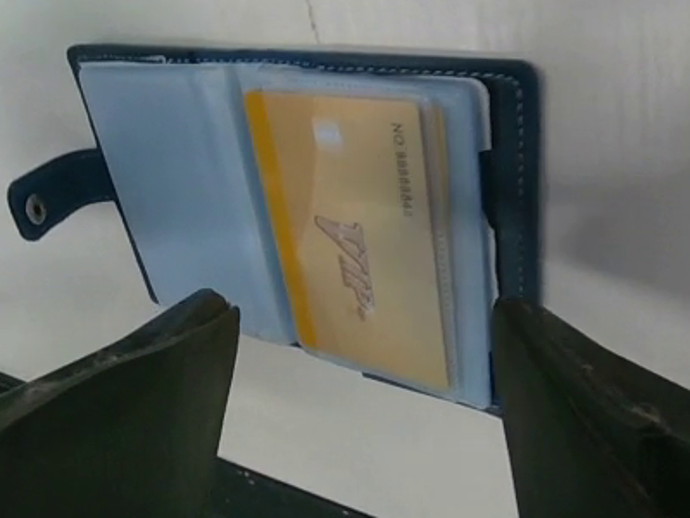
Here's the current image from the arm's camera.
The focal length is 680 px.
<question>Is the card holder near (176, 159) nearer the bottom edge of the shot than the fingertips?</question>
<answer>No.</answer>
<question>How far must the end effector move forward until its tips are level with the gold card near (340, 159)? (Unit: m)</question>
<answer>Approx. 0.044m.</answer>
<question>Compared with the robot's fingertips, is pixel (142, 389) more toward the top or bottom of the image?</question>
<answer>Bottom.</answer>
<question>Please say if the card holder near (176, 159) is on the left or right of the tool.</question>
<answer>Left.</answer>
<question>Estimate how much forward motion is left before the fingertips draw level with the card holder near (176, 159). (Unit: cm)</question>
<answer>Approx. 7.1cm.</answer>
